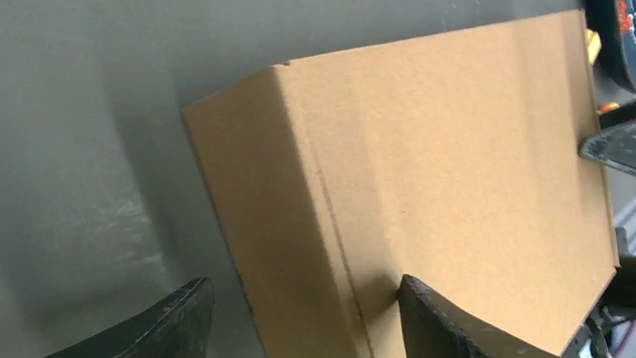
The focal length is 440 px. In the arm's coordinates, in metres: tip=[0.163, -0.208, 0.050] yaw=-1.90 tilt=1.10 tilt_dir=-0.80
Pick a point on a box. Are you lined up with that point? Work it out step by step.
Box: at (360, 168)
Going straight down, the gripper lands at: (303, 287)
Gap right in the image ≈ 0.007 m
Gap up in the image ≈ 0.038 m
Image right, in the arm's axes = (cos(yaw), sin(yaw)) = (cos(-1.90), sin(-1.90)) = (-0.323, -0.946)
Image up, in the arm's axes = (-sin(yaw), cos(yaw)) = (0.946, -0.323)
Move = gap right * image right + gap up * image up = 0.007 * (-0.323, -0.946) + 0.038 * (0.946, -0.323) = (0.034, -0.019) m
Target = tip + move = (0.163, -0.208) + (0.034, -0.019) = (0.197, -0.227) m
Distance to move = sqrt(0.034^2 + (-0.019)^2) = 0.039 m
Lined up (within 0.02 m)? 0.039 >= 0.02, so no
